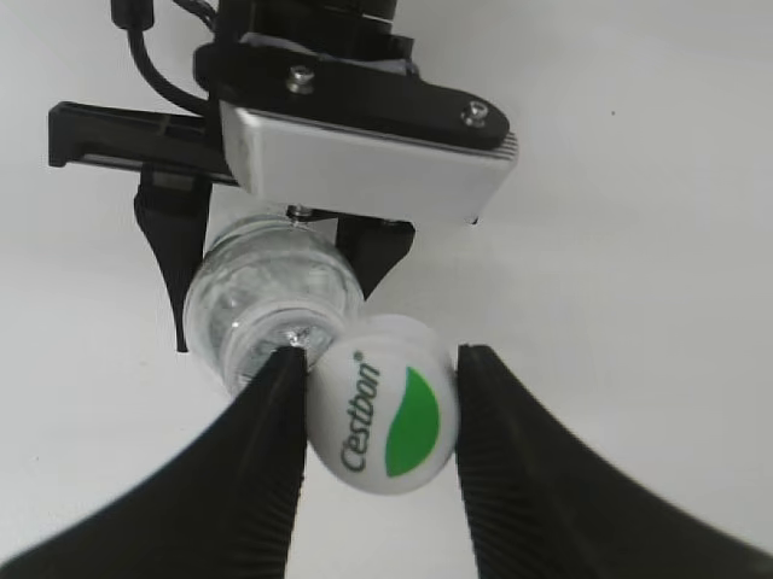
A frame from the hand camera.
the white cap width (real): 28 millimetres
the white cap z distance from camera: 107 millimetres
